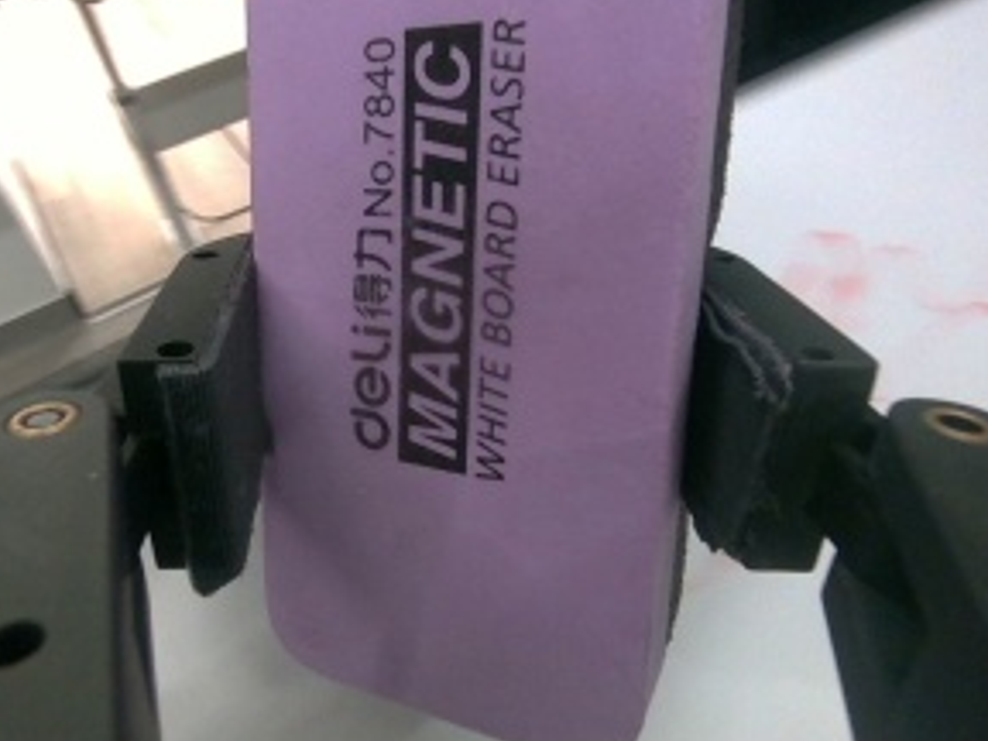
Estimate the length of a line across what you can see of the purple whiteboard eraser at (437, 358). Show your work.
Real span: about 5.4 cm
Endpoints: (265, 358), (687, 358)
Span in pixels = 687 - 265 = 422 px
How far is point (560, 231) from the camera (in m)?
0.082
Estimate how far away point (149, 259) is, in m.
1.789
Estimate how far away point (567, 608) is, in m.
0.093
